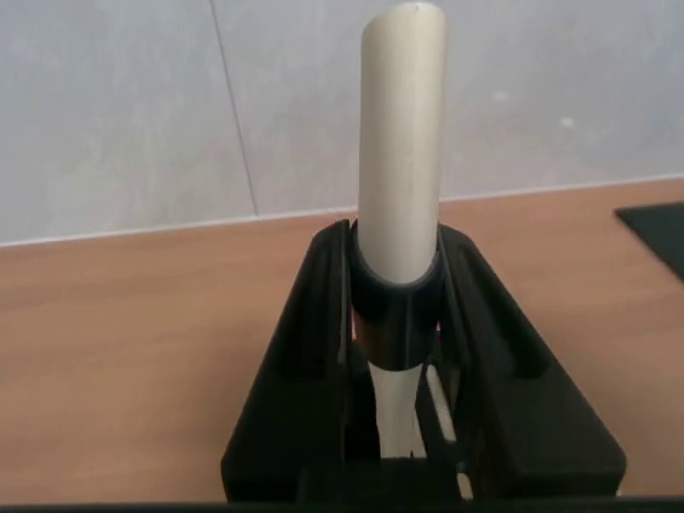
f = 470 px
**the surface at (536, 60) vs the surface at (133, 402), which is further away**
the surface at (536, 60)

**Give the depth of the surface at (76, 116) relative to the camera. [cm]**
roughly 60.0 cm

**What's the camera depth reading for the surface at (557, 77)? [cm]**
roughly 64.3 cm

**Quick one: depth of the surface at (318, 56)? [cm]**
roughly 58.8 cm

